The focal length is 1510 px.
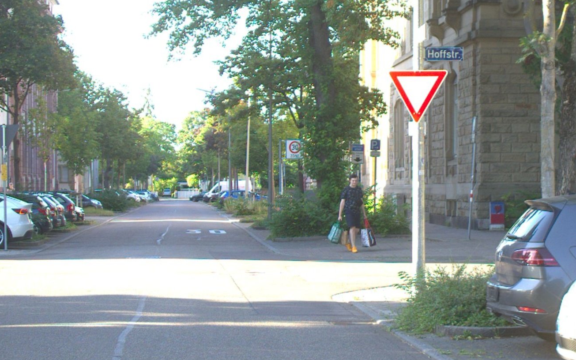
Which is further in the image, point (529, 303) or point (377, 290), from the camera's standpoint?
point (377, 290)

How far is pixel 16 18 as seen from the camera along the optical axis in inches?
1855

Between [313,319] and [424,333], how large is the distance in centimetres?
247

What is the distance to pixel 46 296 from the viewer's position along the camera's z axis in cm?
2150

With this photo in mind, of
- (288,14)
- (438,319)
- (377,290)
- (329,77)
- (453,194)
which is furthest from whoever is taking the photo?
(453,194)

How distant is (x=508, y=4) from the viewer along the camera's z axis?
46.4m

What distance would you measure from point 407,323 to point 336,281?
877cm

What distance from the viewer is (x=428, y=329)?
1622cm

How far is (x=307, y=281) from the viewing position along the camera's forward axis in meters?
25.2

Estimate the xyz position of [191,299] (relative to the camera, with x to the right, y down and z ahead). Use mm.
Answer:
(-1331, 1642, 20897)

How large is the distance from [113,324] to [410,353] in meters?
4.06

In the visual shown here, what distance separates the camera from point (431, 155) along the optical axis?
6228 centimetres

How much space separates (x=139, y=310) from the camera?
748 inches

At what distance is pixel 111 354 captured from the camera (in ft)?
45.5

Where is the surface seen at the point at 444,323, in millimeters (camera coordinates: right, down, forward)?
(1644, 1505, 15923)

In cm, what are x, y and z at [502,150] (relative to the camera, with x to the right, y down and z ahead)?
(658, -90, 4638)

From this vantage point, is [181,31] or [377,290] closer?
[377,290]

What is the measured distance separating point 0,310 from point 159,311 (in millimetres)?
2030

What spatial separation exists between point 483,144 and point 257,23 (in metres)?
8.14

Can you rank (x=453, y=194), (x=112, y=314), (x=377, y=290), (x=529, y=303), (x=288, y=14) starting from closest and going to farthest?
(x=529, y=303) < (x=112, y=314) < (x=377, y=290) < (x=288, y=14) < (x=453, y=194)

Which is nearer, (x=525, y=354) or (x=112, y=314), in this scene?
(x=525, y=354)

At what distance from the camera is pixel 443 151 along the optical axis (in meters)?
59.8

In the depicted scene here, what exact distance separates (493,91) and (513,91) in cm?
59
